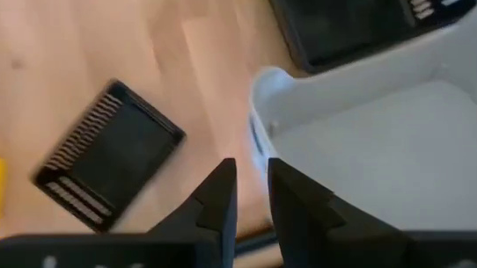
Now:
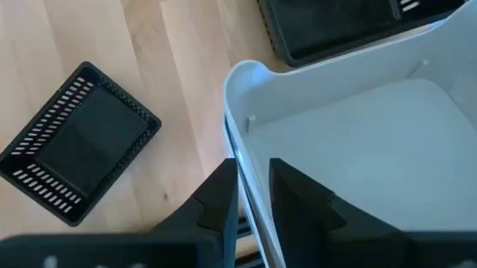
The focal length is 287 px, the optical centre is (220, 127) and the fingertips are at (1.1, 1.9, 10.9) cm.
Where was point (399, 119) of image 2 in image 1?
[420, 120]
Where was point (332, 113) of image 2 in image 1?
[352, 116]
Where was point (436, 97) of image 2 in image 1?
[456, 98]
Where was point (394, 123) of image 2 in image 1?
[415, 124]
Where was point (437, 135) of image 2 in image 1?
[461, 135]
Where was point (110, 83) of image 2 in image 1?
[136, 98]
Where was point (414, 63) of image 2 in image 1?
[433, 67]
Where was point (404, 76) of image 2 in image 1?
[425, 79]
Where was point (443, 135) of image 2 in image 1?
[467, 135]
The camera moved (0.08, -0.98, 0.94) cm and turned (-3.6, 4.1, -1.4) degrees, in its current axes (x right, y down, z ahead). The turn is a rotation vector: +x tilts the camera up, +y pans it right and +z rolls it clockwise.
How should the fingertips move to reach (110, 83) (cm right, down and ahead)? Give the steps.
In image 1: (136, 98)
Lens distortion: small
Corrected for the turn = (136, 98) rotated by (3.6, -4.1, 1.4) degrees = (113, 76)
Disparity in y = 76 - 83 = -7 px, too small to triangulate
Depth by eye ≈ 32.4 cm
Right of the camera ≈ -12.5 cm
Down from the camera ≈ -5.1 cm
Offset = (right, down, depth) - fingertips = (-12.5, -5.1, 32.4) - (1.1, 1.9, 10.9) = (-13.6, -7.0, 21.5) cm
Between the fingers? no
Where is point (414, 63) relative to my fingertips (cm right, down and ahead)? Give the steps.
In image 1: (433, 67)
Lens distortion: small
Corrected for the turn = (433, 67) rotated by (3.6, -4.1, 1.4) degrees = (407, 56)
Disparity in x = 407 - 414 = -7 px, too small to triangulate
Depth by eye ≈ 22.8 cm
Right of the camera ≈ 15.7 cm
Down from the camera ≈ -5.1 cm
Offset = (right, down, depth) - fingertips = (15.7, -5.1, 22.8) - (1.1, 1.9, 10.9) = (14.6, -7.0, 11.9) cm
Between the fingers? no
